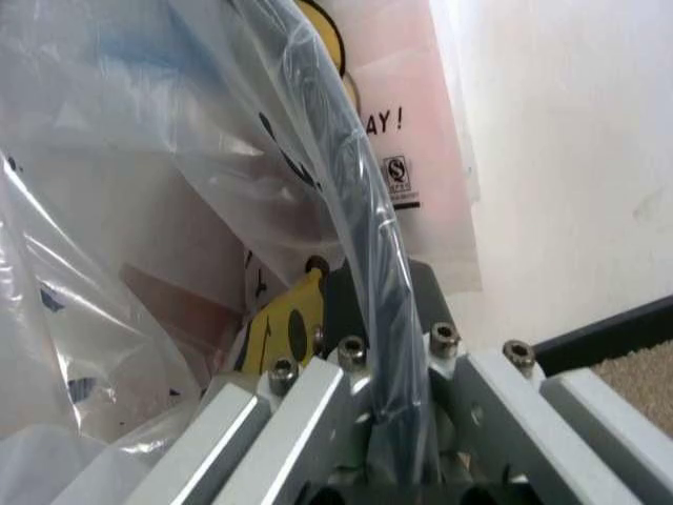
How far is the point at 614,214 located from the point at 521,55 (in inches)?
7.02

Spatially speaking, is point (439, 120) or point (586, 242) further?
point (586, 242)

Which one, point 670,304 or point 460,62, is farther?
point 670,304

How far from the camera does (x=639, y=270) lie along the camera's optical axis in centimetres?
39.6

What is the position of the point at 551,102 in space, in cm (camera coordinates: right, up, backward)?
(21.9, 11.4, -33.8)

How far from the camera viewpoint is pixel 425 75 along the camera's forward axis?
0.259 meters

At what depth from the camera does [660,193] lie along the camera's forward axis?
0.364m

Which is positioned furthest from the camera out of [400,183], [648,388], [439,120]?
[648,388]

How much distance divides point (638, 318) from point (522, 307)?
14.1cm

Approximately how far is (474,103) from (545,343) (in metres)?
0.254

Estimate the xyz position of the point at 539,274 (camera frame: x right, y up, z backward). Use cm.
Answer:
(24.6, -1.7, -40.2)

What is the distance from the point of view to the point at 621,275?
15.70 inches

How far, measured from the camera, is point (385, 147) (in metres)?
0.317

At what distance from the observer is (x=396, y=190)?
1.081 ft

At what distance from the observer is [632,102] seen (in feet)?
1.099

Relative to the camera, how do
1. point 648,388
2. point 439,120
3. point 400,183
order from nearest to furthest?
point 439,120, point 400,183, point 648,388

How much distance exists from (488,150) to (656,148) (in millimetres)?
172

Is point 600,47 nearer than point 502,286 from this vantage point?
Yes

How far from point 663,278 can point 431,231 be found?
306mm

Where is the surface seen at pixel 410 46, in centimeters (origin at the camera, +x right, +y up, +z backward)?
(5.8, 11.7, -25.4)

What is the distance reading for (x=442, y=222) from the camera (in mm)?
318

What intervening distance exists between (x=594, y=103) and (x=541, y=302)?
176 millimetres

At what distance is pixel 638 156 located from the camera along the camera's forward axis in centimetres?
35.2
